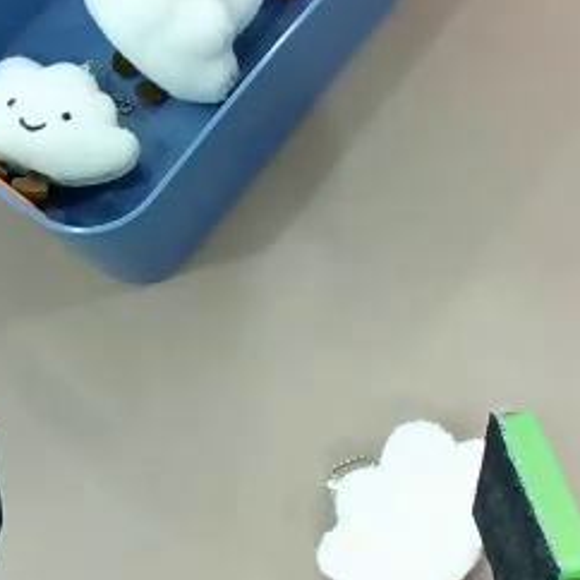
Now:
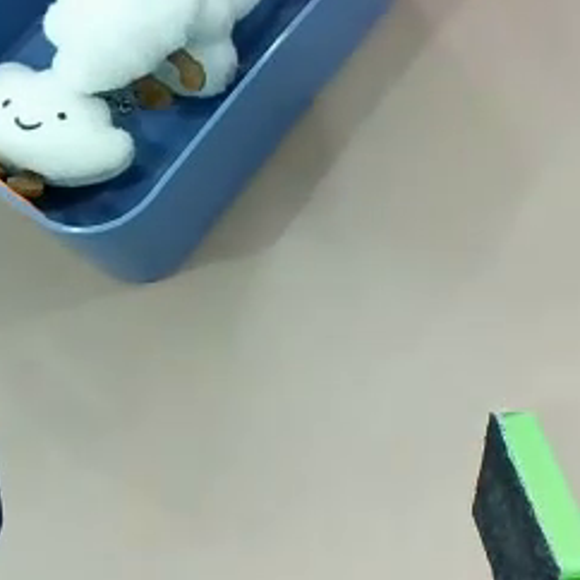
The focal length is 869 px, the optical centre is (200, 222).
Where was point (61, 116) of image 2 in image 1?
[65, 116]
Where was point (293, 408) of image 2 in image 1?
[295, 409]
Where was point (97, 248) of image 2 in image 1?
[98, 248]
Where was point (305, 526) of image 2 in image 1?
[307, 526]
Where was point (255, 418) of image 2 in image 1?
[256, 418]
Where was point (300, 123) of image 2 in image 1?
[302, 123]
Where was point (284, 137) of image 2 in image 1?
[285, 137]
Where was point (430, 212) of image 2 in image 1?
[432, 212]
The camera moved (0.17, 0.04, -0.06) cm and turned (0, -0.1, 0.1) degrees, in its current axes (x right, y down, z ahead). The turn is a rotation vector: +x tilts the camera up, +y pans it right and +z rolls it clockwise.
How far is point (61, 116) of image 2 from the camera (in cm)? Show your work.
Same point in image 1: (65, 116)
Lens distortion: small
With the camera's turn undone = (65, 116) rotated by (0, 0.1, -0.1) degrees = (66, 116)
Disparity in x = 66 − 61 = 5 px, too small to triangulate
Depth ≈ 45.7 cm
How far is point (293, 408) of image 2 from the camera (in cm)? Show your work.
Same point in image 1: (295, 409)
Lens distortion: small
With the camera's turn undone = (295, 409) rotated by (0, 0.1, -0.1) degrees = (297, 409)
Disparity in x = 297 − 293 = 4 px, too small to triangulate
Depth ≈ 42.8 cm
